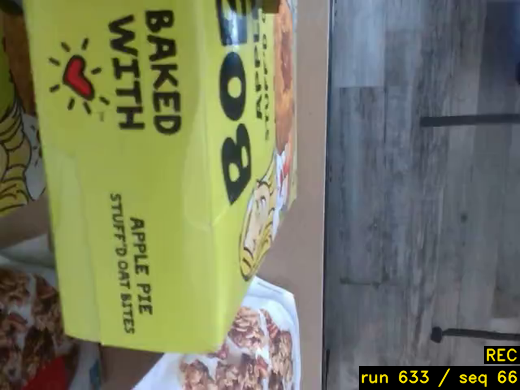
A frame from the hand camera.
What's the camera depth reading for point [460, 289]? 104.4 cm
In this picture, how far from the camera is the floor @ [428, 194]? 99.5 cm
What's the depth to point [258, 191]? 17.1 cm
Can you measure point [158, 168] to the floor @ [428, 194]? 95.1 cm
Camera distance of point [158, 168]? 12.4 cm
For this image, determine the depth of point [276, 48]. 18.8 cm
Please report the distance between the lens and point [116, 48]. 11.7 cm
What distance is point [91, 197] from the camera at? 12.9 cm
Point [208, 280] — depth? 13.3 cm
